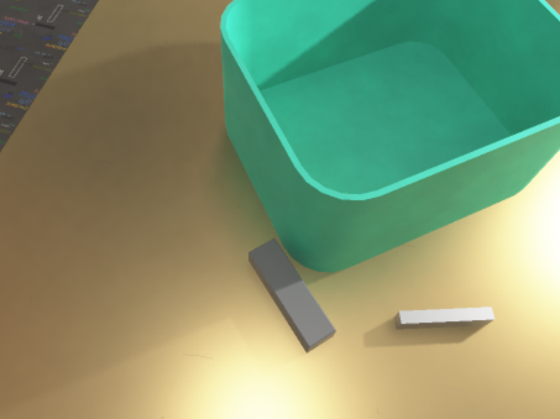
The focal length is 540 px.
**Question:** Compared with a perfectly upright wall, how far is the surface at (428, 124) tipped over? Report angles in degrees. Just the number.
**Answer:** 90

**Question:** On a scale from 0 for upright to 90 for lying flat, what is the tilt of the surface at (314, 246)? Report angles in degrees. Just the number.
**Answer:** 0

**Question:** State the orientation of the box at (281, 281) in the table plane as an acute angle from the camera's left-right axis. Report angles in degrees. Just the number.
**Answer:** 58

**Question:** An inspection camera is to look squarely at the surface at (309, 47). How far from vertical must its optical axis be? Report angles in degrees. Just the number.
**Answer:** 90

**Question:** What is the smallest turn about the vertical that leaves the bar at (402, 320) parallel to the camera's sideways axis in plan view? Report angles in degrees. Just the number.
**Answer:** 4

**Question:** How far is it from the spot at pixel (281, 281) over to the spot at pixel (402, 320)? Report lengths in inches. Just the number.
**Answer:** 3

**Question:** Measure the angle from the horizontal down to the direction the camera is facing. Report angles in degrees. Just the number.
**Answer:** 64

